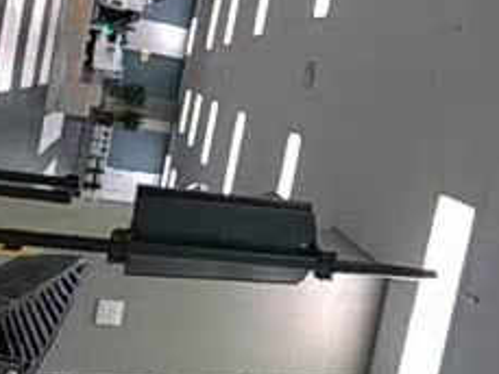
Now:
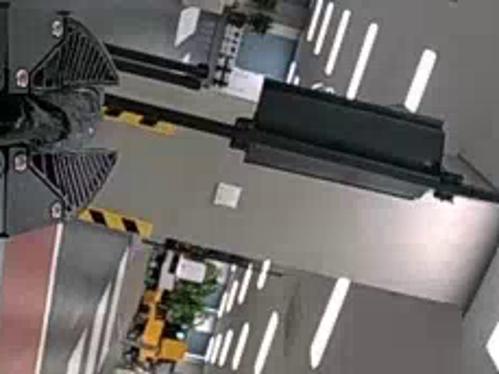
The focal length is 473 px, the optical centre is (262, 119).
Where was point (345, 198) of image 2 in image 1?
[230, 295]
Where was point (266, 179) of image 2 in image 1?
[149, 288]
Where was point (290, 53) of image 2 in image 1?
[164, 146]
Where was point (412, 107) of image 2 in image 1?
[285, 191]
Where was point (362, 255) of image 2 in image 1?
[257, 351]
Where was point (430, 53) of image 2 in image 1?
[295, 136]
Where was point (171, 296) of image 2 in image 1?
out of view
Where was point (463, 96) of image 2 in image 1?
[329, 173]
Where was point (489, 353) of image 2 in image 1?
out of view
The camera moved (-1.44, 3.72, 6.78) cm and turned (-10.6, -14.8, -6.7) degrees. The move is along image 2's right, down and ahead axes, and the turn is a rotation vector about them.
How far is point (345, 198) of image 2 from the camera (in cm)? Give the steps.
Match in image 1: (230, 295)
Lens distortion: small
Without the rotation = (230, 295) rotated by (10.6, 14.8, 6.7) degrees = (337, 204)
Disparity in x = 337 - 345 = -8 px, too small to triangulate
Estimated depth ≈ 250.6 cm
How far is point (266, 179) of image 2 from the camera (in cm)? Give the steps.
Match in image 1: (149, 288)
Lens distortion: small
Without the rotation = (149, 288) rotated by (10.6, 14.8, 6.7) degrees = (263, 184)
Disparity in y = 184 - 179 = 5 px, too small to triangulate
Estimated depth ≈ 248.0 cm
